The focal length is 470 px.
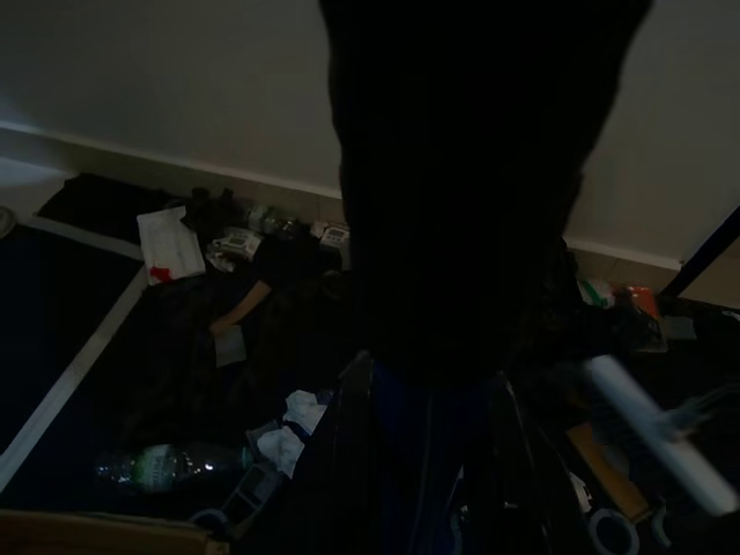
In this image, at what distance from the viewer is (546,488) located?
6.8cm

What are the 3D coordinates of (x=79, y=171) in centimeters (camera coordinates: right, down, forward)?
(-64.0, -23.0, 100.8)

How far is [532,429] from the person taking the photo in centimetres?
7.7

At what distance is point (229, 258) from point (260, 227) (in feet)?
0.279

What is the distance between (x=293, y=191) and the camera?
2.933 ft

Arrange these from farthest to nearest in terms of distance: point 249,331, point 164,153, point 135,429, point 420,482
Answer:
point 164,153 → point 249,331 → point 135,429 → point 420,482

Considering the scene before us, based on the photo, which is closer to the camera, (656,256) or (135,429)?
(135,429)

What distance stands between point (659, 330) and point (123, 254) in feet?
3.185

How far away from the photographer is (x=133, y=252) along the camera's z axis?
0.885m

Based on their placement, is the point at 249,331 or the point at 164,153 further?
the point at 164,153

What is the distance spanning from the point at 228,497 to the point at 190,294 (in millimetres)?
337

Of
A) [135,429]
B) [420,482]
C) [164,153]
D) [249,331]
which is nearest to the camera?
[420,482]

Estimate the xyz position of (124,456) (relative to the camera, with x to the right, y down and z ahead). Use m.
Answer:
(-0.336, 0.238, 0.624)

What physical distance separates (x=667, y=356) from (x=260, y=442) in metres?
0.677

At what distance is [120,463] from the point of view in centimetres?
61.6

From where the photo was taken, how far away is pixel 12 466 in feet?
2.142

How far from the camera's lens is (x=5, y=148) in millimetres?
1010

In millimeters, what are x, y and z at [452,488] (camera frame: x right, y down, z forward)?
(13, 36, 81)

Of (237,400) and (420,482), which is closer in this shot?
(420,482)

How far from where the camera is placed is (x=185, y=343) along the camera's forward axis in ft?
2.474

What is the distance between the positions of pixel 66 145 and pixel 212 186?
1.058ft

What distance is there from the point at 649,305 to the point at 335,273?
0.560 metres

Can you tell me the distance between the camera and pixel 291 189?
89.0 cm
